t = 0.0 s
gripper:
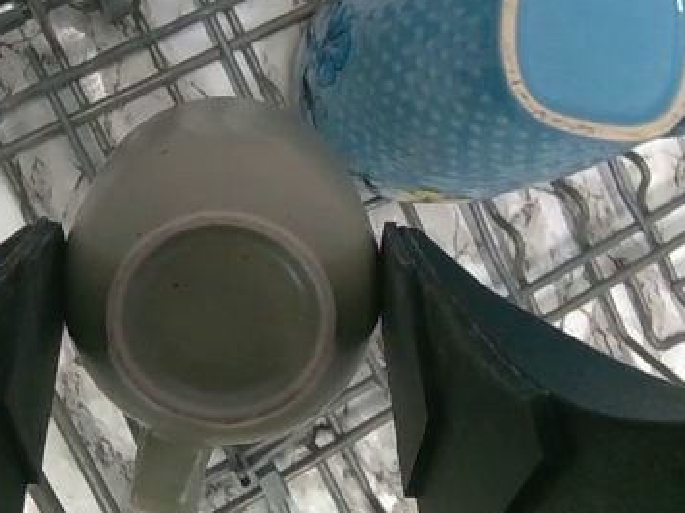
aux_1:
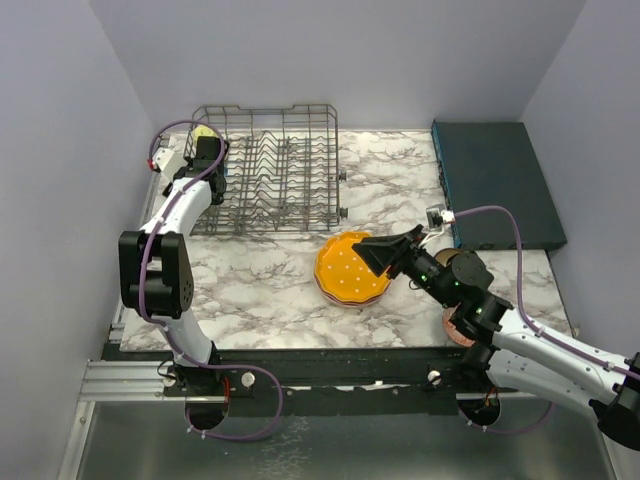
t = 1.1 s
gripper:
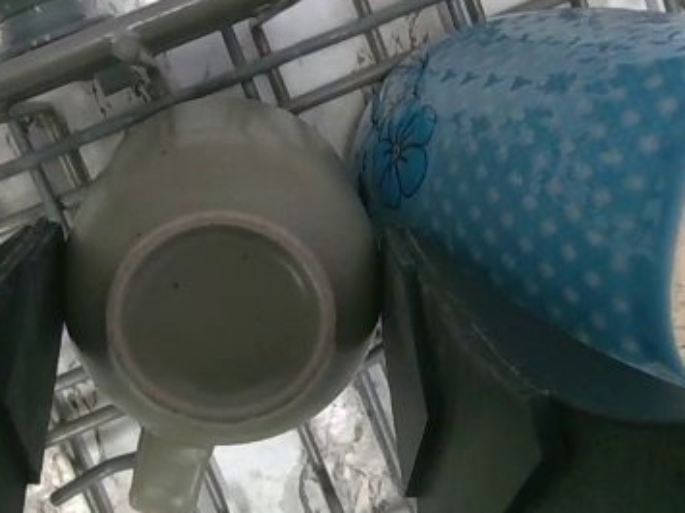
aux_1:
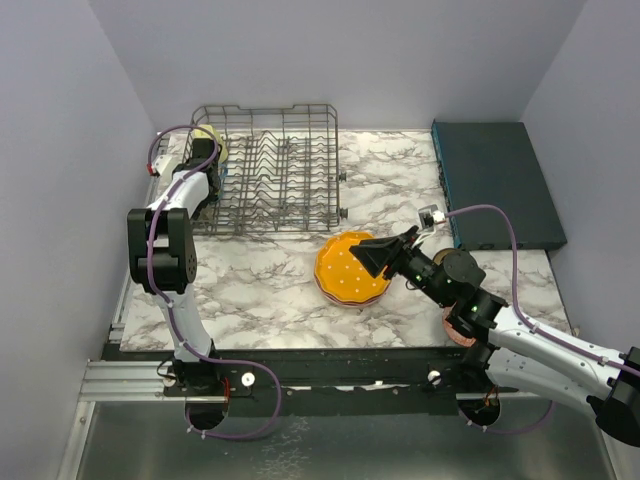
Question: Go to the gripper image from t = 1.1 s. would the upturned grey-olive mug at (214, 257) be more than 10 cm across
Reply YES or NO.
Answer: NO

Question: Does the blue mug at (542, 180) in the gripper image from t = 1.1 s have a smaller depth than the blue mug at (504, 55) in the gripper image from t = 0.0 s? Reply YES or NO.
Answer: YES

